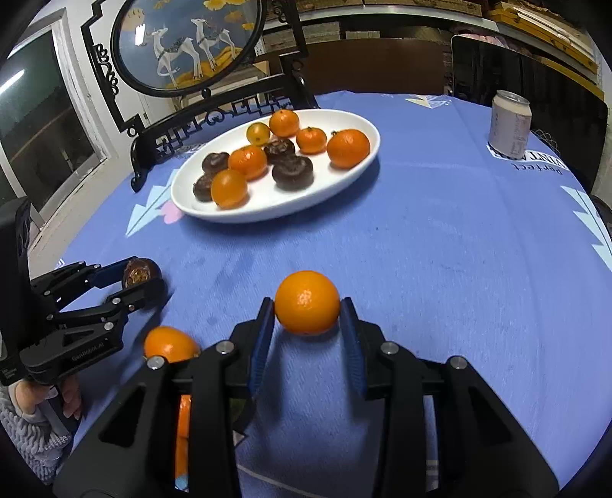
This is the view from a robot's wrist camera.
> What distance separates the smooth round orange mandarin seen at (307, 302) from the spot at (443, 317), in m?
0.09 meters
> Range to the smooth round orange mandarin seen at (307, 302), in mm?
113 millimeters
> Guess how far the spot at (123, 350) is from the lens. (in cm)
15 centimeters
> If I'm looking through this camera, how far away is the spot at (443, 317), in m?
0.13 meters
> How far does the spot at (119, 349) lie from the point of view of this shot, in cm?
10 centimeters
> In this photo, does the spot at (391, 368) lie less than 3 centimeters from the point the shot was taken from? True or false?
false
